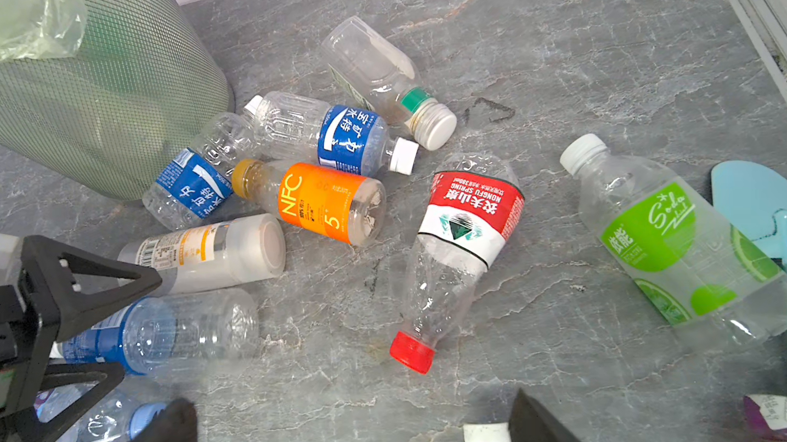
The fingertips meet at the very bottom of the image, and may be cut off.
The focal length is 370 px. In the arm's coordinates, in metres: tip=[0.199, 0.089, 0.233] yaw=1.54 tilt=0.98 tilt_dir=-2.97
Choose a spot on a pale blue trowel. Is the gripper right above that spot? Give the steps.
Pale blue trowel: pixel (773, 212)
Where the gripper would land: (429, 415)
Error right in the image ≈ 0.252 m
Error up in the image ≈ 0.117 m
Image right, in the arm's axes = (cos(yaw), sin(yaw)) = (cos(1.54), sin(1.54)) = (0.031, 1.000)
Image up, in the arm's axes = (-sin(yaw), cos(yaw)) = (-1.000, 0.031)
Move = error right · image right + error up · image up = 0.252 · (0.031, 1.000) + 0.117 · (-1.000, 0.031) = (-0.109, 0.256) m
Goal = tip + move = (0.199, 0.089) + (-0.109, 0.256) = (0.090, 0.345) m
Length of the move = √((-0.109)² + 0.256²) = 0.278 m
Lined up (within 0.02 m)? 0.278 ≥ 0.02, so no
